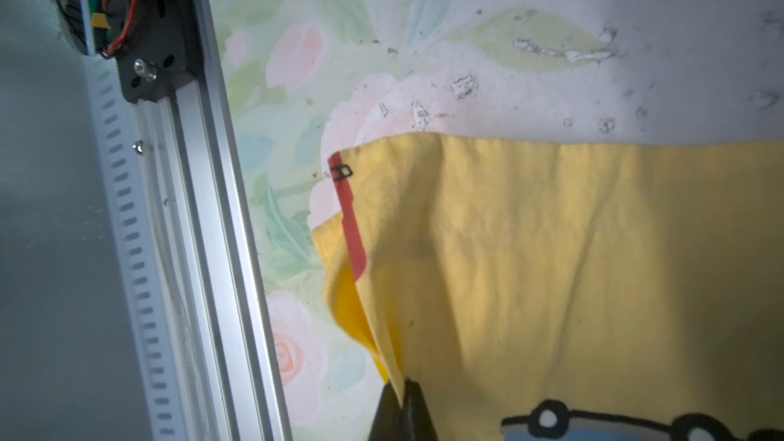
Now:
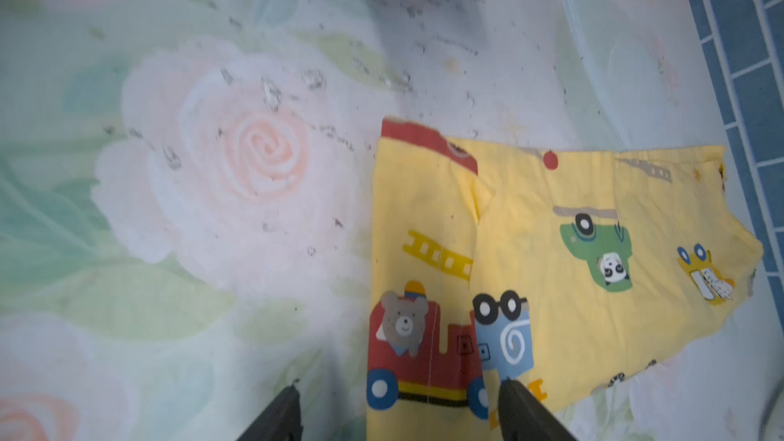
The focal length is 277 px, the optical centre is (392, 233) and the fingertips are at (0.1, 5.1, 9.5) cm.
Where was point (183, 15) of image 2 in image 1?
[354, 62]
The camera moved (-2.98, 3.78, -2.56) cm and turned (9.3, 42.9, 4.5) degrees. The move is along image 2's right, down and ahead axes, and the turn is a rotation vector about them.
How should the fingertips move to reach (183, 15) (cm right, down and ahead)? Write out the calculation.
Same point in image 1: (354, 62)
Lens distortion: small
Without the rotation = (354, 62) rotated by (-9.3, -42.9, -4.5) degrees = (56, 62)
Shift in x = 56 - 183 = -127 px
Pixels from centre = 56 - 392 = -336 px
Depth = (focal length × move right - pixels from centre × move ahead) / shift = (277 × (-2.98) - (-336) × (-2.56)) / (-127) = (-825.46 - 860.16) / (-127) = -1685.62 / (-127) = 13.3 cm
Right of the camera ≈ -10.2 cm
Down from the camera ≈ -9.9 cm
From the fingertips = (right, down, depth) - fingertips = (-10.2, -9.9, 13.3) - (0.1, 5.1, 9.5) = (-10.3, -15.0, 3.8) cm
Between the fingers? no
